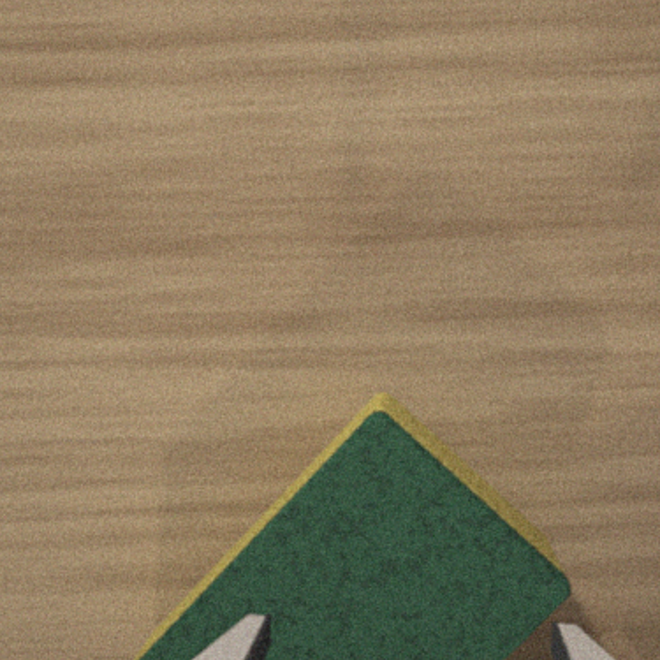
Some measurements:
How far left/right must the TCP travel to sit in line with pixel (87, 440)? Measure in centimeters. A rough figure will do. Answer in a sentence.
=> The lateral move that lines the hand up with pixel (87, 440) is 10 centimeters left.
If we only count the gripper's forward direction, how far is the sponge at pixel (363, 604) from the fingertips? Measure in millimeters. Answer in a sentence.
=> For the fingertips to be even with the sponge at pixel (363, 604), the arm must advance 18 millimeters.
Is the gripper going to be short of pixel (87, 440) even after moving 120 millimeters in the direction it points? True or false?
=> false
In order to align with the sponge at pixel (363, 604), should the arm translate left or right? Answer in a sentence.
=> To grasp the sponge at pixel (363, 604), the jaws have to slide left.
